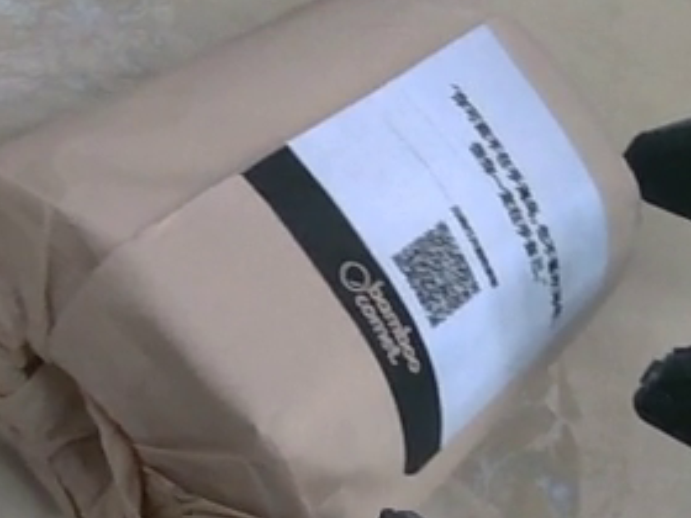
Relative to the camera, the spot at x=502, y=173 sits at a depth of 183 mm.
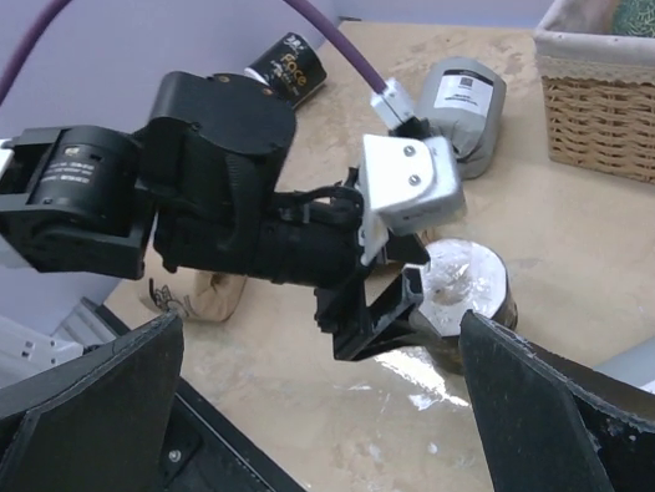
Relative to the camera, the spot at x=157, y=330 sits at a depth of 127 mm.
